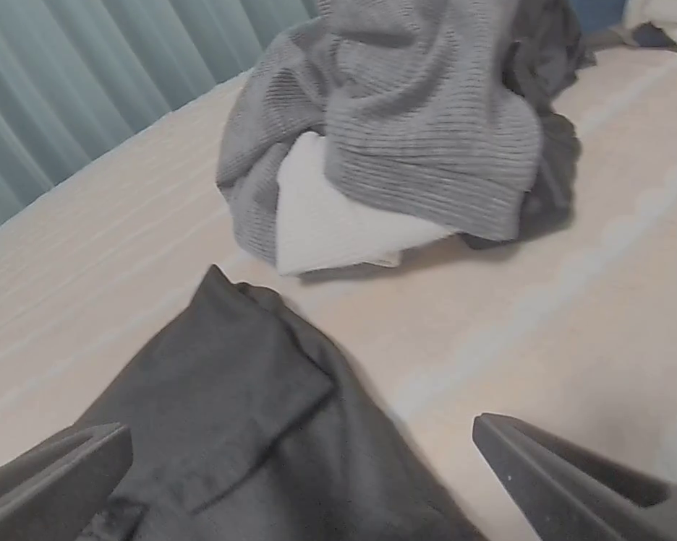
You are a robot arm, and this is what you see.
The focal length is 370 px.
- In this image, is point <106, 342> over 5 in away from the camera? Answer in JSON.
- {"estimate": true}
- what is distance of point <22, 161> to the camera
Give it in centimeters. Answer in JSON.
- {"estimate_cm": 110.1}
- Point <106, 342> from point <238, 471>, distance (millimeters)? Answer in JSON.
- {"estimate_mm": 164}
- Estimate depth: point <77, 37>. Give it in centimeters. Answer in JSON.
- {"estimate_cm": 93.6}
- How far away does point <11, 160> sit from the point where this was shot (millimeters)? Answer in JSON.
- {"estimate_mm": 1080}
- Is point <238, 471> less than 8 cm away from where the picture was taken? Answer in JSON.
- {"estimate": false}
